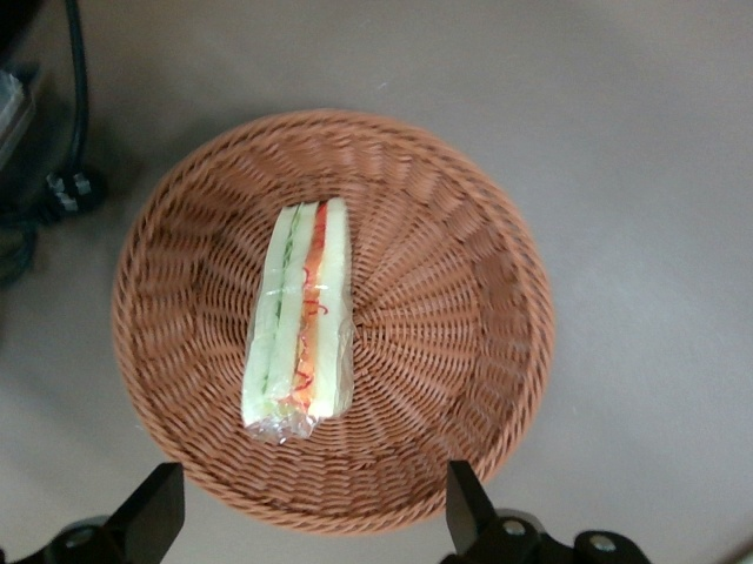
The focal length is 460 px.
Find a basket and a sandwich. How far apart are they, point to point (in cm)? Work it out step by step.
Basket: pixel (459, 304), depth ≈ 32.3 cm
Sandwich: pixel (299, 317), depth ≈ 27.3 cm
Gap across the image ≈ 10.4 cm
Depth gap = 32.3 - 27.3 = 5.0 cm
Total distance = sqrt(gap across the image^2 + depth gap^2) = sqrt(10.4^2 + 5.0^2) = 11.5 cm
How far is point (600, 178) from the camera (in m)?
0.317
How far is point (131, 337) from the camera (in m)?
0.295
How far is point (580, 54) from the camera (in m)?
0.306
